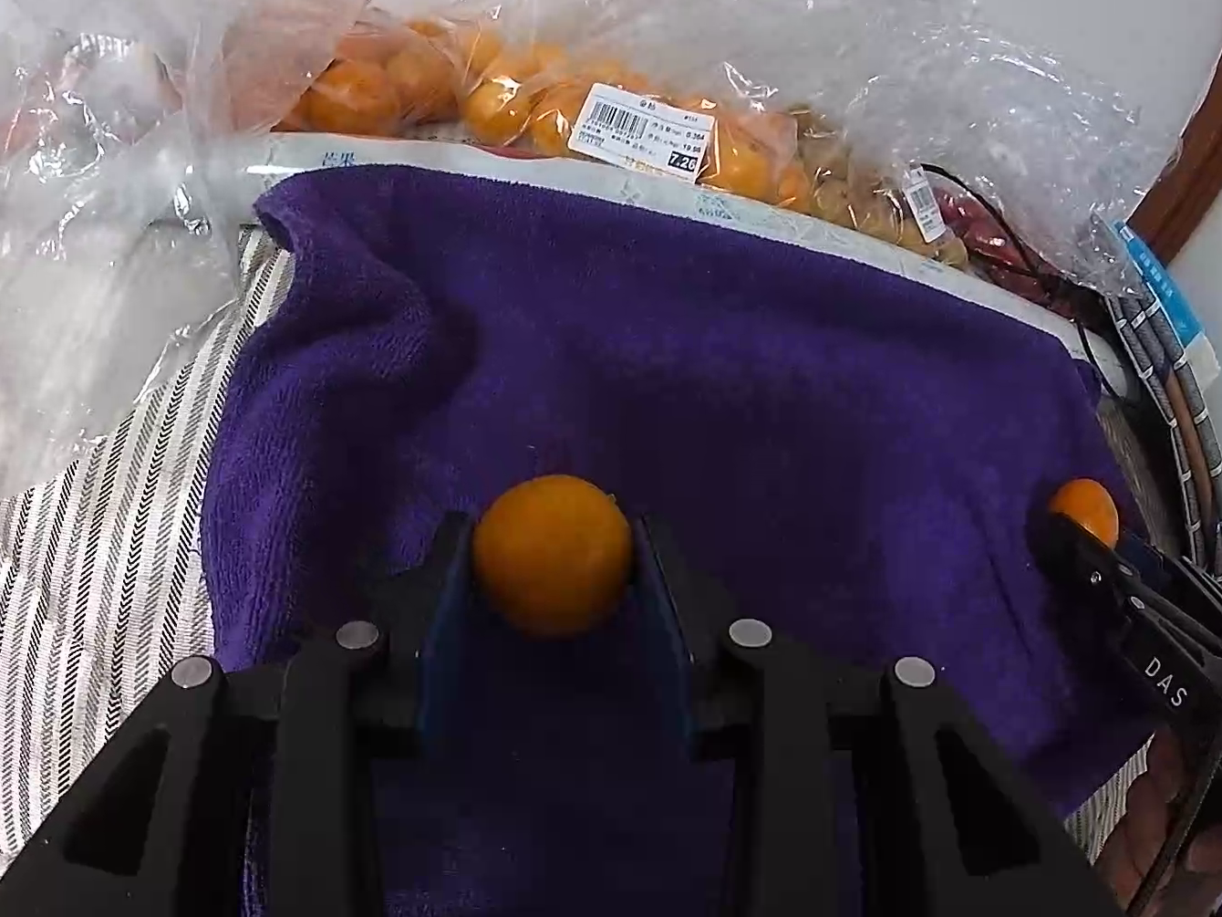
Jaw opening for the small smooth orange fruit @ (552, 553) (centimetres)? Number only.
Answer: 3.2
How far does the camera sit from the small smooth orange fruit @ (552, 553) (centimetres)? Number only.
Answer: 10.4
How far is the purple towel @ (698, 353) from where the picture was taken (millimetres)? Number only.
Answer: 178
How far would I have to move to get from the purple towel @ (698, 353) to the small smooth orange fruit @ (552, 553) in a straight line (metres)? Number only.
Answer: 0.098
